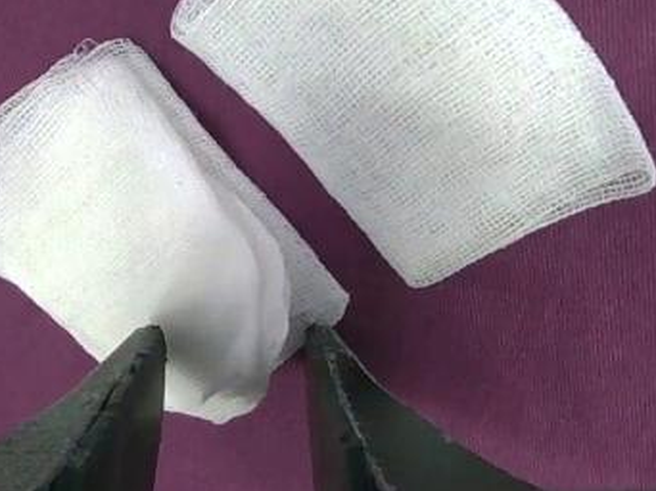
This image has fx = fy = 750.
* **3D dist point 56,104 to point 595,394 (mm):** 112
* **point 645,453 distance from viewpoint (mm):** 144
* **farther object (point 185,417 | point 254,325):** point 185,417
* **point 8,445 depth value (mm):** 87
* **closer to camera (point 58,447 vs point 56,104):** point 58,447
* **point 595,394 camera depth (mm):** 141
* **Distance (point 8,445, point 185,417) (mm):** 83
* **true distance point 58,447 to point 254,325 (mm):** 55
